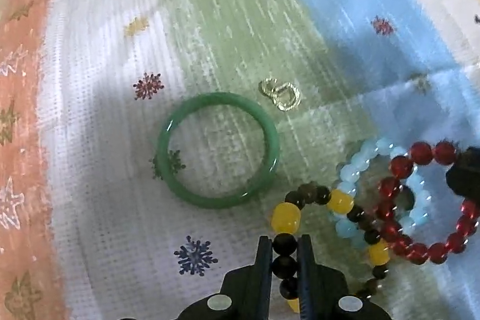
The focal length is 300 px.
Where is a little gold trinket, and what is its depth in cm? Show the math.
Pixel: (279, 93)
Endpoints: (266, 79), (296, 106)
Apparent size = √((296 − 266)² + (106 − 79)²) = 40 px
True size ≈ 2.7 cm
Depth = focal length × true size / apparent size = 300 × 2.7 / 40 = 20.2 cm
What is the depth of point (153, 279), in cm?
15.0
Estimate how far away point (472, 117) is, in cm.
20.7
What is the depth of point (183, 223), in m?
0.163
